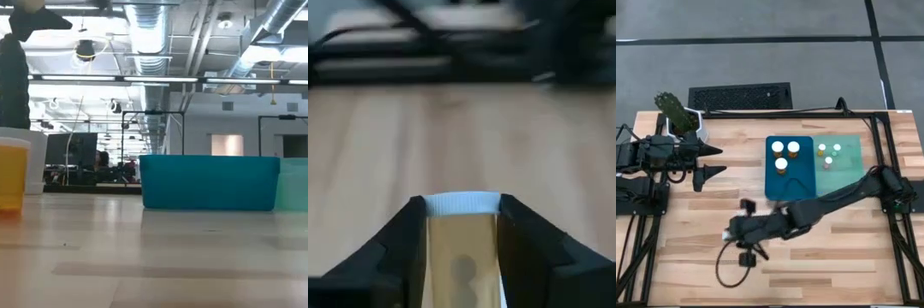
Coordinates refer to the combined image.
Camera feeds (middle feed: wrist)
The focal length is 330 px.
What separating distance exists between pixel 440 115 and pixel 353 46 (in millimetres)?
163

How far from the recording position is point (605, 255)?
0.304m

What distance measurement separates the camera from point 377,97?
40.7cm

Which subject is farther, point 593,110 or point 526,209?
point 593,110

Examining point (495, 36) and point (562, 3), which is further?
point (495, 36)

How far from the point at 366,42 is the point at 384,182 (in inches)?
8.46

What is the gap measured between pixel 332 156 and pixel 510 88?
0.762 ft

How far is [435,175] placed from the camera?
34.4 centimetres

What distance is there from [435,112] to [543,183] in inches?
5.84

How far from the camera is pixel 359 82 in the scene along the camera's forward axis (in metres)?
0.422

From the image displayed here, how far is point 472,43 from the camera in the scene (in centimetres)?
41.6

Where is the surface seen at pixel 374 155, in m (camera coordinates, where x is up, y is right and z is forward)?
(-0.002, -0.099, 0.356)

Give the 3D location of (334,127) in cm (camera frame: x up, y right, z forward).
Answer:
(3.2, -15.3, 37.7)

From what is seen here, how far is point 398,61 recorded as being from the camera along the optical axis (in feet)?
1.416

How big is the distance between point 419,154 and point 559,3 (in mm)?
229

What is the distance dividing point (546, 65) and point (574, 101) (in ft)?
0.188

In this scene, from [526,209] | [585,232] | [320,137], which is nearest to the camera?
[526,209]

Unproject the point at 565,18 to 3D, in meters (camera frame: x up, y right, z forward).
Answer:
(0.153, 0.116, 0.381)

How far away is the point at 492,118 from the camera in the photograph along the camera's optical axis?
391 millimetres

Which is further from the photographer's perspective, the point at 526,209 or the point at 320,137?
the point at 320,137

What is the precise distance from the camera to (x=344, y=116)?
1.273 feet

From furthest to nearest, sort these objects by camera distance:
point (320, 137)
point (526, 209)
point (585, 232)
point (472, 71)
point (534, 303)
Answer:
1. point (472, 71)
2. point (320, 137)
3. point (585, 232)
4. point (526, 209)
5. point (534, 303)

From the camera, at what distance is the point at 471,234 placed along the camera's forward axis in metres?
0.096
